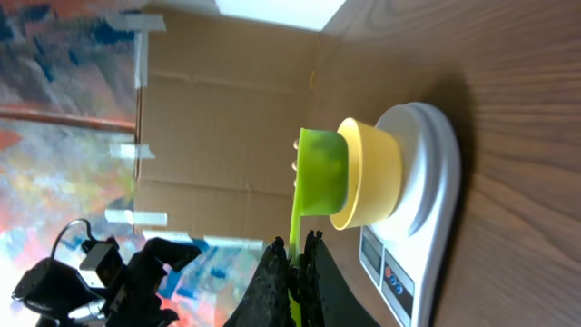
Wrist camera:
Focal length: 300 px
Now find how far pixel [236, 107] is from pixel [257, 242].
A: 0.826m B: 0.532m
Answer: B
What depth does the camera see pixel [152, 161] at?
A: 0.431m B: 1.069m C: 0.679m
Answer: B
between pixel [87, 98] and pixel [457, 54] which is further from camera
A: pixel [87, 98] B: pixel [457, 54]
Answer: A
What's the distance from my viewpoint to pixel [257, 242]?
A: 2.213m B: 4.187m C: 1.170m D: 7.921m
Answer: C
